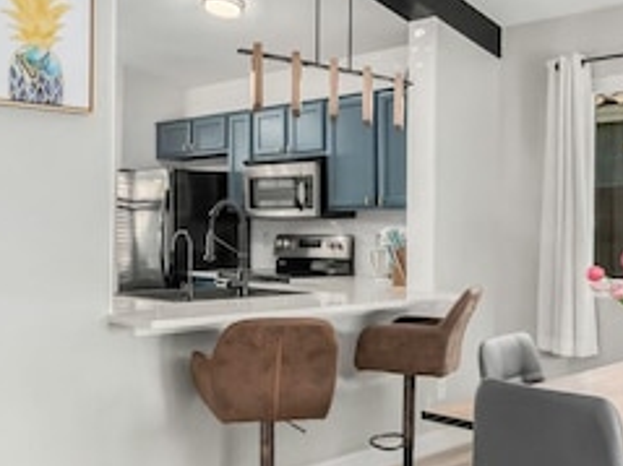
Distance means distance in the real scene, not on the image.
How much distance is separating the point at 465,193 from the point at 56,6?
2.60m

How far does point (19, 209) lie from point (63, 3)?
76cm

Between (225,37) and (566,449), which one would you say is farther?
(225,37)

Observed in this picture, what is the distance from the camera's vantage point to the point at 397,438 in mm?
4414

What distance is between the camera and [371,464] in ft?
14.0

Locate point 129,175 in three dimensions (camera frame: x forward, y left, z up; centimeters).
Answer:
(617, 134, 42)

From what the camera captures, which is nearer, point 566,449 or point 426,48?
point 566,449

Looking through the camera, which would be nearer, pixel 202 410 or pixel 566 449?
pixel 566 449

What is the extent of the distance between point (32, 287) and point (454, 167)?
2.57 m

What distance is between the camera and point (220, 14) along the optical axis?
5.12 meters

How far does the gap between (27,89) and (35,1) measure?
314 mm

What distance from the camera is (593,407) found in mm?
1796

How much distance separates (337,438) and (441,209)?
138 cm

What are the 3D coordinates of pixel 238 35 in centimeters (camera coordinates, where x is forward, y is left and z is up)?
(541, 47, 127)

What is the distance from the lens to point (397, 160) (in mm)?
5048

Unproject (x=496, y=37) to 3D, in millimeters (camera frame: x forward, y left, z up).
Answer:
(4988, -1083, 1148)

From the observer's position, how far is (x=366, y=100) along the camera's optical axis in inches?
145

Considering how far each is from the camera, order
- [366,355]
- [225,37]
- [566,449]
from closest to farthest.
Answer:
[566,449] → [366,355] → [225,37]

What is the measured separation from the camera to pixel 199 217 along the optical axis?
6278mm

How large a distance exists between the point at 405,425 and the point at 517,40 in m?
2.39

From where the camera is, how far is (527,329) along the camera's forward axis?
4884 millimetres

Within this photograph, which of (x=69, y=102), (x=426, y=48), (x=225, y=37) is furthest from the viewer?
(x=225, y=37)

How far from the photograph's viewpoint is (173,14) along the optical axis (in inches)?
208
